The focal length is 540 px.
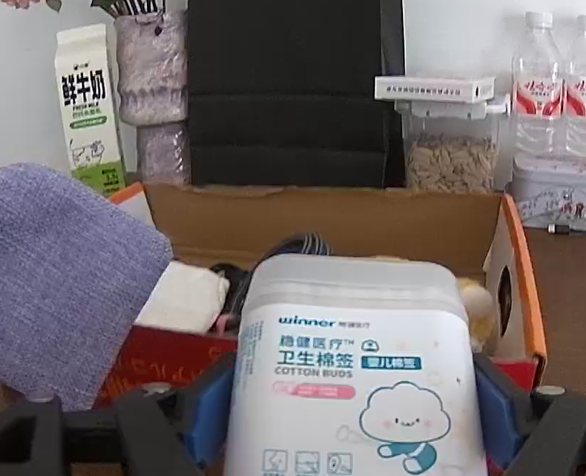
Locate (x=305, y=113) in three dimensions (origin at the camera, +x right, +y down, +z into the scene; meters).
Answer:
(0.013, -0.141, 0.598)

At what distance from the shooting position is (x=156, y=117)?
674mm

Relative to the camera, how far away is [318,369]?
0.11m

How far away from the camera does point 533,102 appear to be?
21.61 inches

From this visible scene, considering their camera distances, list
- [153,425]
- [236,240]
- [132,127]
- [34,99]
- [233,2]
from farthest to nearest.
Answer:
[34,99] → [132,127] → [233,2] → [236,240] → [153,425]

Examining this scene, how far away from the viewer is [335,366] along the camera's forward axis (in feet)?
0.37

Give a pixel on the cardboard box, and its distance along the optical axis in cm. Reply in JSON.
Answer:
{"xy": [339, 198], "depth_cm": 43.5}

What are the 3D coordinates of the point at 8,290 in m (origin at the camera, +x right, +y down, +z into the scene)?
(-0.097, 0.017, 0.163)

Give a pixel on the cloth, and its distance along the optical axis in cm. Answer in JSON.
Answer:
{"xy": [15, 264], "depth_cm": 16.4}

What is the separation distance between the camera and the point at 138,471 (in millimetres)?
69

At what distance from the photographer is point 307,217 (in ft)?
1.48

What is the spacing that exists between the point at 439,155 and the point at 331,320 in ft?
1.53

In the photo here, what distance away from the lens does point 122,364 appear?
26.5 cm

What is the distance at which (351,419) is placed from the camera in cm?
10.4

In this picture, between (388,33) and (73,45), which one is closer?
(388,33)

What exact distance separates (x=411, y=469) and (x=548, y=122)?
555 millimetres

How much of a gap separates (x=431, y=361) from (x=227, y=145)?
0.57 metres

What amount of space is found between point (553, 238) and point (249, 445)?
1.544 ft
